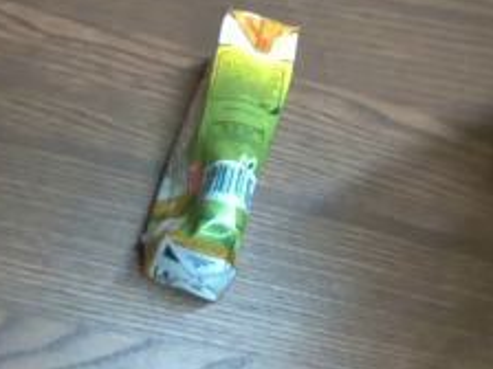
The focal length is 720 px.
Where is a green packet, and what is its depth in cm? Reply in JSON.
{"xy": [196, 225], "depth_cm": 31.2}
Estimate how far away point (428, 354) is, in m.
0.380
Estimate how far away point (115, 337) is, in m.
0.339
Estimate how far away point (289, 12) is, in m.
0.421
